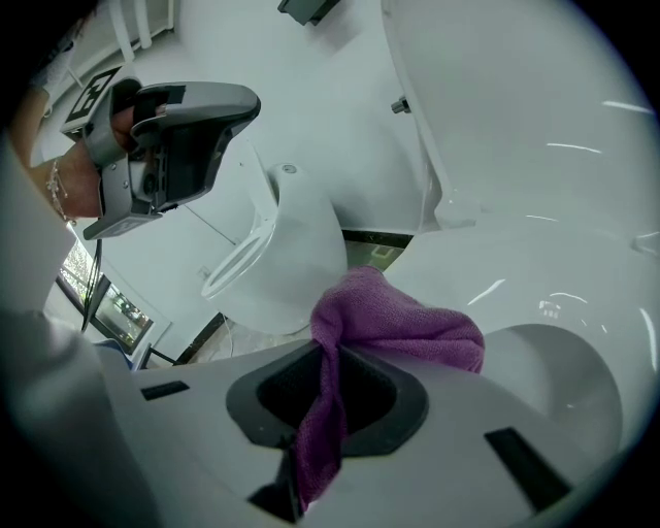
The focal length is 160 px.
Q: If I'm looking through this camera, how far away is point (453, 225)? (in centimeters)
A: 14.2
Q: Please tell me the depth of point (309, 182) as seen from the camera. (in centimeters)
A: 52.8
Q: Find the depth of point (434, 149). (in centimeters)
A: 14.8
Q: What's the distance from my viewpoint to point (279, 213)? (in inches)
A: 18.7
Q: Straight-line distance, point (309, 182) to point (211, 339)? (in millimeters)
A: 1375
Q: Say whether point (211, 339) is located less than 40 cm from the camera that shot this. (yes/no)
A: No.
